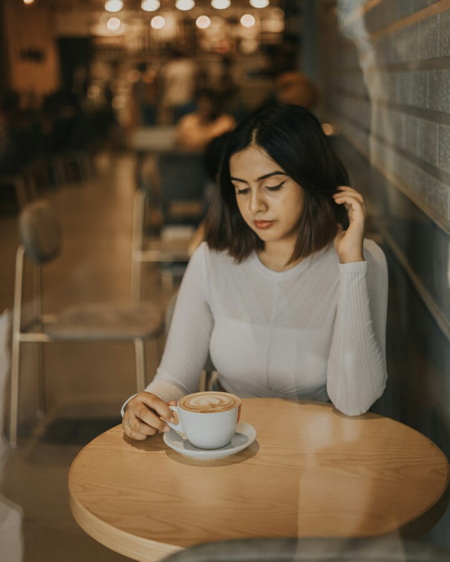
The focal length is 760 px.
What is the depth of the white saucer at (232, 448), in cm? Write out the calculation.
Edges: (164, 442), (256, 433)
Physical size ~ 13.3 cm
Apparent size = sqrt((256 - 164)**2 + (442 - 433)**2) = 92 px
Depth = focal length * physical size / apparent size = 760 * 13.3 / 92 = 109.9 cm
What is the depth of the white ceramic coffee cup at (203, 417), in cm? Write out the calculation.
Edges: (166, 422), (238, 422)
Physical size ~ 10.0 cm
Apparent size = 238 - 166 = 72 px
Depth = focal length * physical size / apparent size = 760 * 10.0 / 72 = 105.6 cm
